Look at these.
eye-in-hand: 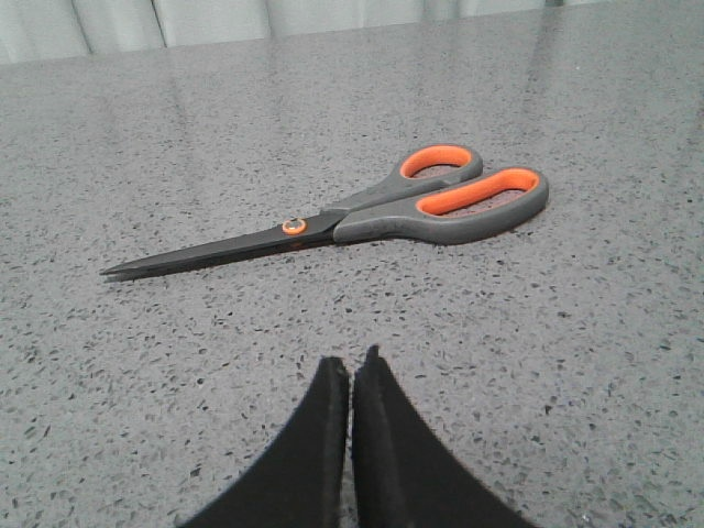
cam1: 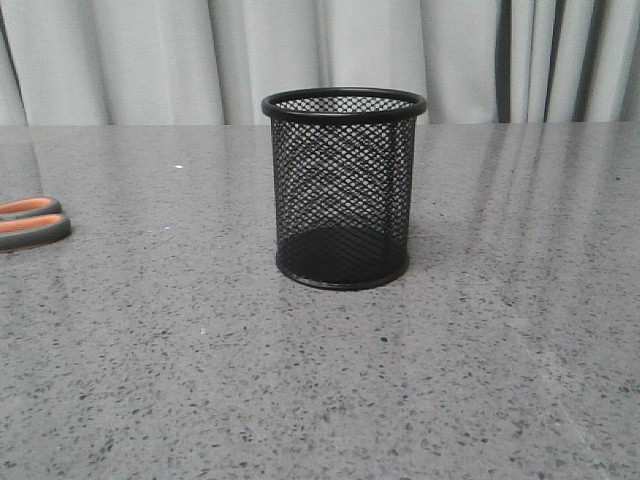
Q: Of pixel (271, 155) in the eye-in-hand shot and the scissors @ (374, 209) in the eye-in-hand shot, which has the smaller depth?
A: Of pixel (271, 155) in the eye-in-hand shot and the scissors @ (374, 209) in the eye-in-hand shot, the camera is closer to the scissors @ (374, 209) in the eye-in-hand shot.
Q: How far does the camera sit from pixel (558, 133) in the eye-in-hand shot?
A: As far as I can tell, pixel (558, 133) in the eye-in-hand shot is 316 millimeters from the camera.
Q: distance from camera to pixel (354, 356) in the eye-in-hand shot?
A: Pixel (354, 356) in the eye-in-hand shot is at a depth of 180 millimeters.
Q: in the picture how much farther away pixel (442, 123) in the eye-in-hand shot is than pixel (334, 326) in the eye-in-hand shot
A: Compared with pixel (334, 326) in the eye-in-hand shot, pixel (442, 123) in the eye-in-hand shot is farther from the lens by 147 millimeters.
